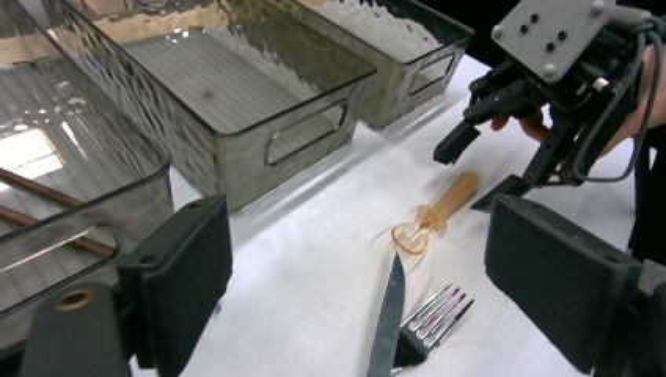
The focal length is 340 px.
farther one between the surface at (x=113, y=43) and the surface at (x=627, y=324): surface at (x=113, y=43)
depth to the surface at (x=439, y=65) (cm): 35.9
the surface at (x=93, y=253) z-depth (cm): 20.4
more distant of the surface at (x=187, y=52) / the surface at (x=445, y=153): surface at (x=187, y=52)
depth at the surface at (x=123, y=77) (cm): 24.6
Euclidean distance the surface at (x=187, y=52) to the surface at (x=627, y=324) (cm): 41.6
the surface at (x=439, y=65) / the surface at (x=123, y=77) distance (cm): 29.2
